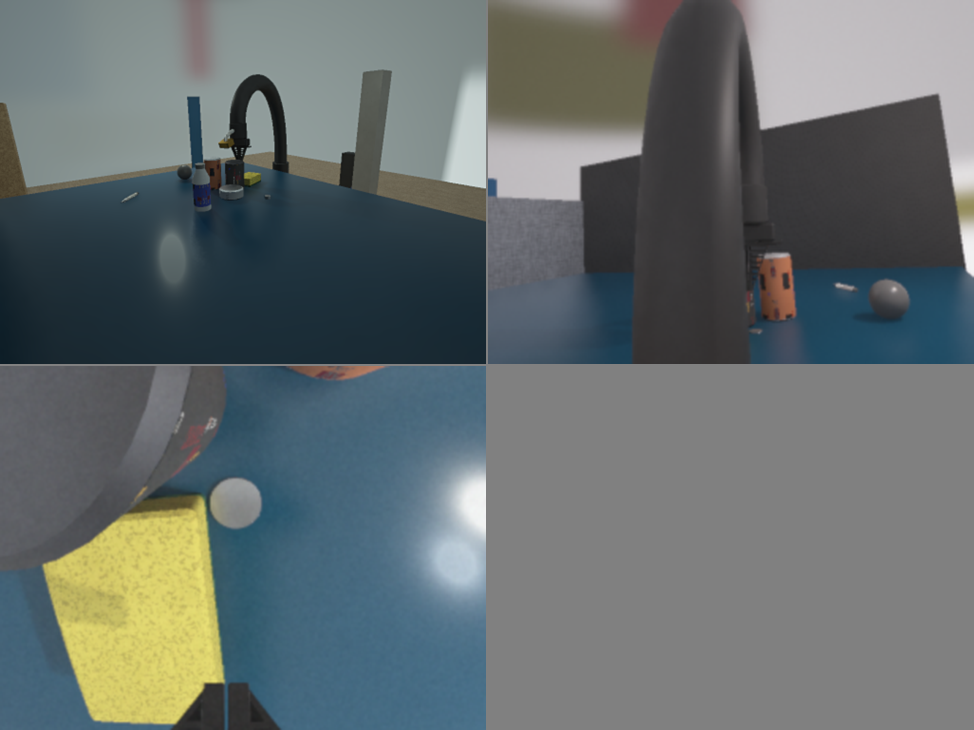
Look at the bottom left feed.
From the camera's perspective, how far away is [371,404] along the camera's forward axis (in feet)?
0.486

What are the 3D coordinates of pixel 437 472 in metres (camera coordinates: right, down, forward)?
(0.090, -0.035, 0.157)

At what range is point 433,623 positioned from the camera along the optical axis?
0.182 meters

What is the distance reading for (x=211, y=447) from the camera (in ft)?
0.509

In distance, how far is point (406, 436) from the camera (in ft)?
0.500

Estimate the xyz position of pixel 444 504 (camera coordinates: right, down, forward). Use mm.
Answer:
(96, -21, 162)

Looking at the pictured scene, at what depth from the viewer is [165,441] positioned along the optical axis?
52 millimetres

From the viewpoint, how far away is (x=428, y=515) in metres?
0.164

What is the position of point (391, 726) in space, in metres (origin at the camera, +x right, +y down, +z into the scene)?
(0.095, 0.110, 0.206)

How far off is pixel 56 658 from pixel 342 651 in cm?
15.9

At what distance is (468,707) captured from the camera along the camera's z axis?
0.204 m

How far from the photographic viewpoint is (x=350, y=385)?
0.479 feet

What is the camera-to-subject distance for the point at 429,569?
6.79 inches
